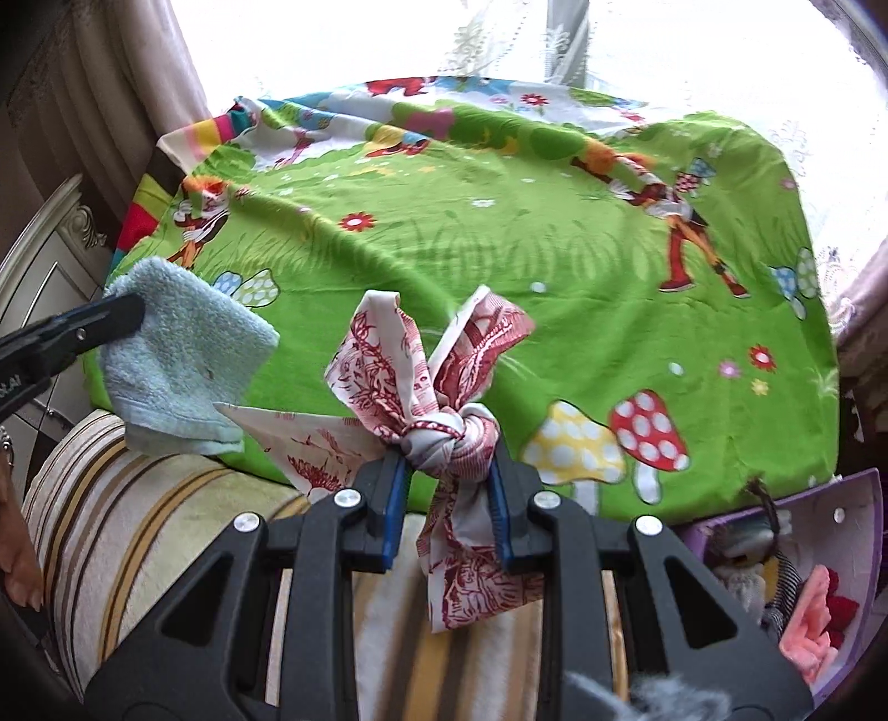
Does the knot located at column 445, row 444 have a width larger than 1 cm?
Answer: yes
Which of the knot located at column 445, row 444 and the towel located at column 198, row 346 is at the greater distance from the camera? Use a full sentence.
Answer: Depth comparison of the knot located at column 445, row 444 and the towel located at column 198, row 346: the farther is the towel.
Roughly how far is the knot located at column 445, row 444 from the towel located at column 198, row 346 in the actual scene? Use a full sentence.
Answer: The distance from the knot located at column 445, row 444 to the towel located at column 198, row 346 is 0.137 m.
